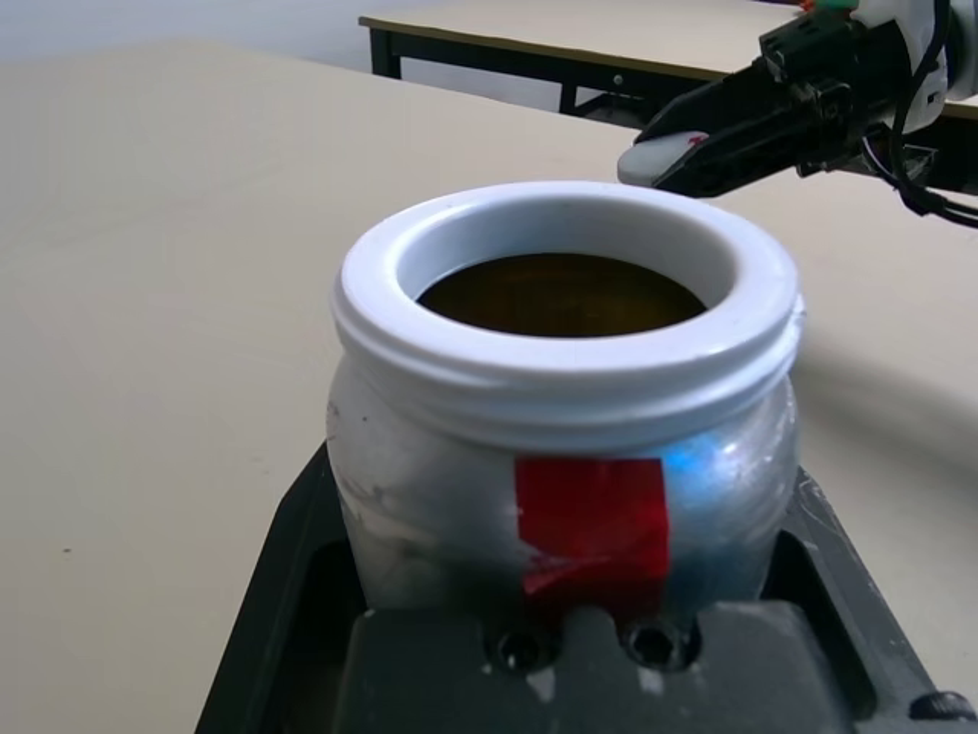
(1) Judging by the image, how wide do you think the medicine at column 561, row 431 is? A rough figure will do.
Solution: For the medicine at column 561, row 431, the width is 6 cm.
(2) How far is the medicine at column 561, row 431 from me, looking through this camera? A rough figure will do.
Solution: Seen from the camera, the medicine at column 561, row 431 lies at a depth of 6 cm.
